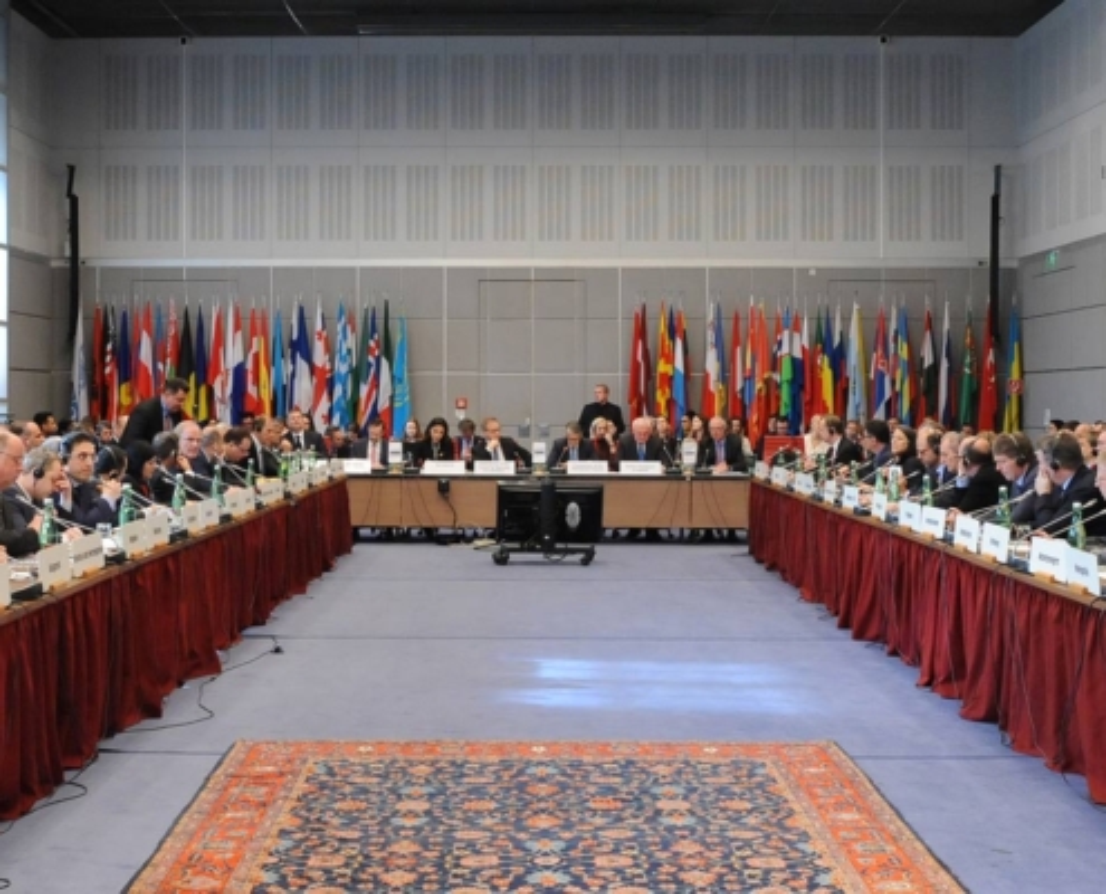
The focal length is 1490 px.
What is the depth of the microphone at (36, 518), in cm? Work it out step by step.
Edges: (4, 493), (84, 533)
Real size parallel to the image plane ≈ 39.1 cm
Size in the image = √((84 − 4)² + (533 − 493)²) = 89 px
Distance = focal length × real size ÷ size in the image = 1490 × 39.1 ÷ 89 = 654.6 cm
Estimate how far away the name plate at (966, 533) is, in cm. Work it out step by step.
Edges: (966, 514), (966, 550)
Real size parallel to the image plane ≈ 16.4 cm
Size in the image = 550 − 514 = 36 px
Distance = focal length × real size ÷ size in the image = 1490 × 16.4 ÷ 36 = 678.8 cm
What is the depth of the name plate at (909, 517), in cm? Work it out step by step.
Edges: (909, 500), (909, 529)
Real size parallel to the image plane ≈ 15.5 cm
Size in the image = 529 − 500 = 29 px
Distance = focal length × real size ÷ size in the image = 1490 × 15.5 ÷ 29 = 796.4 cm
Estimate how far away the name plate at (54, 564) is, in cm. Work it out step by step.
Edges: (53, 544), (53, 589)
Real size parallel to the image plane ≈ 15.8 cm
Size in the image = 589 − 544 = 45 px
Distance = focal length × real size ÷ size in the image = 1490 × 15.8 ÷ 45 = 523.2 cm
